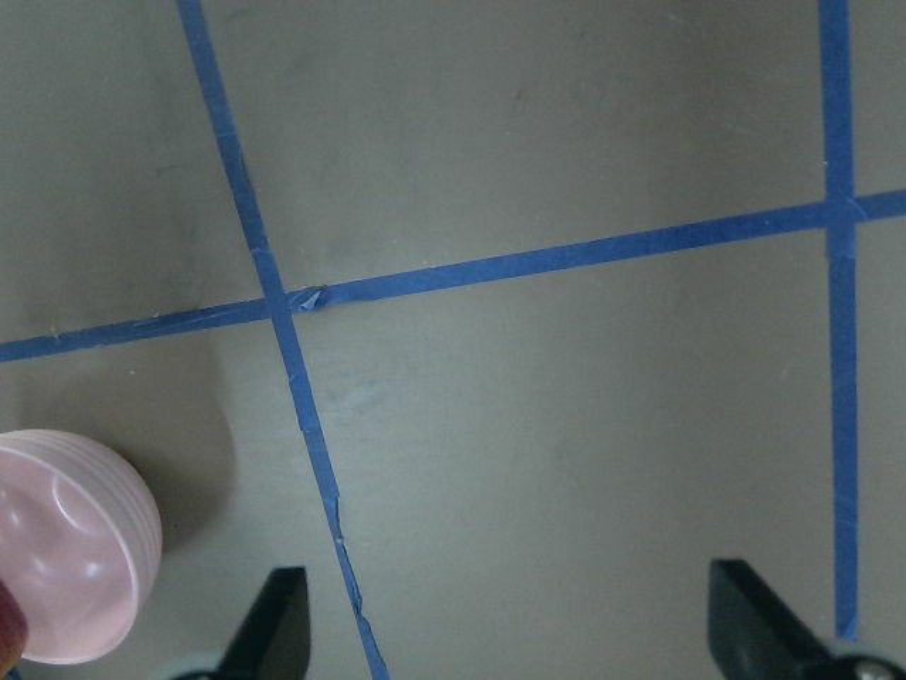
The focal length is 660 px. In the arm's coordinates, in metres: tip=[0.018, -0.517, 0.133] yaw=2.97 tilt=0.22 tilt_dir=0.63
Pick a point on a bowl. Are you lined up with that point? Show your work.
Bowl: pixel (79, 520)
Spot straight below the gripper: (533, 392)
Gap right in the picture ≈ -0.242 m
Gap up in the picture ≈ -0.083 m
Picture right, in the arm's axes = (cos(yaw), sin(yaw)) = (cos(2.97), sin(2.97)) = (-0.985, 0.171)
Picture up, in the arm's axes = (-sin(yaw), cos(yaw)) = (-0.171, -0.985)
Move = gap right × picture right + gap up × picture up = -0.242 × (-0.985, 0.171) + (-0.083) × (-0.171, -0.985) = (0.253, 0.040) m
Goal = tip + move = (0.018, -0.517) + (0.253, 0.040) = (0.271, -0.477) m
Length of the move = √(0.253² + 0.040²) = 0.256 m
Lined up (within 0.02 m)? 0.256 ≥ 0.02, so no
